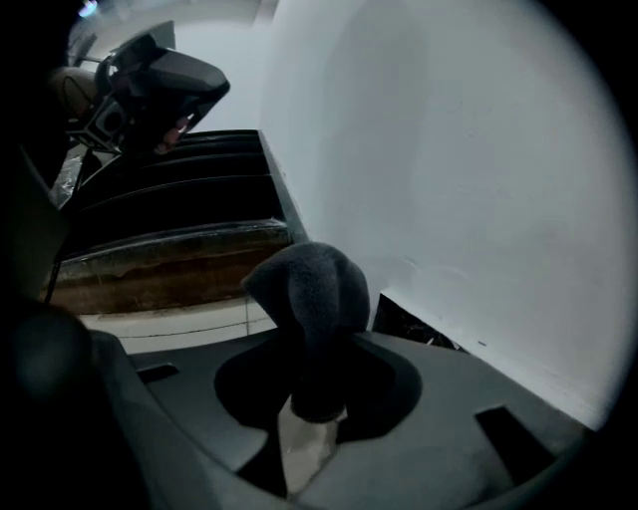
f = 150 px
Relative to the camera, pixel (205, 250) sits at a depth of 27.0cm.
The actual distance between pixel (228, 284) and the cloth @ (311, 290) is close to 29.5cm.
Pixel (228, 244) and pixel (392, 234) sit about 29.8cm from each other.
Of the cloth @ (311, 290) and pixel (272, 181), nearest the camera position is the cloth @ (311, 290).
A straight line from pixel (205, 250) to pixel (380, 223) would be 32.6cm long.
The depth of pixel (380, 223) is 15.6cm.
